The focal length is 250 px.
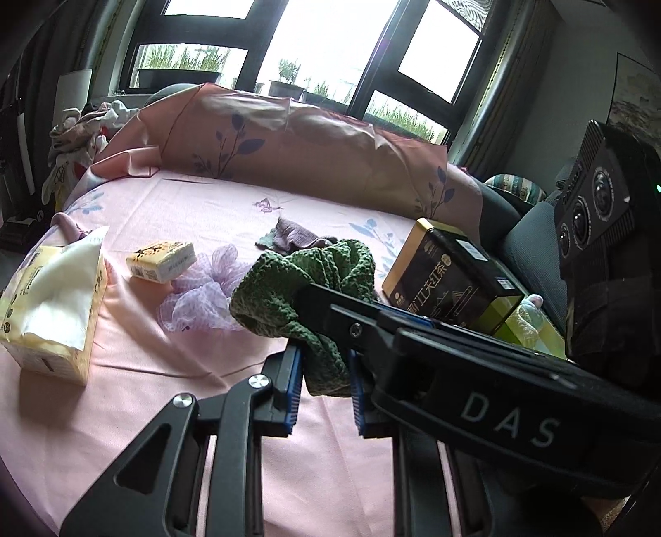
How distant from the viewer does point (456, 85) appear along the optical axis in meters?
1.11

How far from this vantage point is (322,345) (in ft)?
0.34

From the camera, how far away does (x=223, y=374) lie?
187 millimetres

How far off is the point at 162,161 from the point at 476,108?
1584 millimetres

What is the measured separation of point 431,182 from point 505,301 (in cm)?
55.9

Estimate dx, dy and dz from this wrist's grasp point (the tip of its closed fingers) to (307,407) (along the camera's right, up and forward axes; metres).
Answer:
(-0.020, -0.080, 0.059)

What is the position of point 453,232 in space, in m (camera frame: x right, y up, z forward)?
(0.164, 0.051, 0.309)

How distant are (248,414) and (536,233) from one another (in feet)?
3.58

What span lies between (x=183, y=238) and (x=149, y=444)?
307 mm

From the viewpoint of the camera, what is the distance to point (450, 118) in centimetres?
123.4

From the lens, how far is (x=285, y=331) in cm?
10.3

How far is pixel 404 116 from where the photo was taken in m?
1.25

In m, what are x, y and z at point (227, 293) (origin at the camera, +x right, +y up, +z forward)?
(-0.096, -0.022, 0.218)

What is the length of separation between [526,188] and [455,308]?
3.733 feet

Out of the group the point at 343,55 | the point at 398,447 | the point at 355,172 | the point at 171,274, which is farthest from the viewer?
the point at 343,55

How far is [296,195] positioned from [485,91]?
140.9 cm

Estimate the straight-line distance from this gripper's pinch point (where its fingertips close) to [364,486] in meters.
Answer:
0.14

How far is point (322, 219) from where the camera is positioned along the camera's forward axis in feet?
1.58

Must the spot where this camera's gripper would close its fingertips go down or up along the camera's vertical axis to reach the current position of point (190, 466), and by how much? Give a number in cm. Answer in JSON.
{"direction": "down", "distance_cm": 2.0}

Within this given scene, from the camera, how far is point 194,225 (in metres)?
0.33

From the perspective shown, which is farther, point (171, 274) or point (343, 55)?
point (343, 55)

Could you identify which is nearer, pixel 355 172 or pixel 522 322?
pixel 522 322

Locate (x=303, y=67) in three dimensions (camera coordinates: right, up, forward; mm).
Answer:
(-140, 1030, 980)

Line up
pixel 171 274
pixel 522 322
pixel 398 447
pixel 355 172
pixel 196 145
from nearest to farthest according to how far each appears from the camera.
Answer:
1. pixel 398 447
2. pixel 171 274
3. pixel 522 322
4. pixel 196 145
5. pixel 355 172

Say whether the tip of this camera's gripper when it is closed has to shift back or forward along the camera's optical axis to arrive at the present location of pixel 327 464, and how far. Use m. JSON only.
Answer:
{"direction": "forward", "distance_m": 0.021}

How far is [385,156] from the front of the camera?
0.63 m
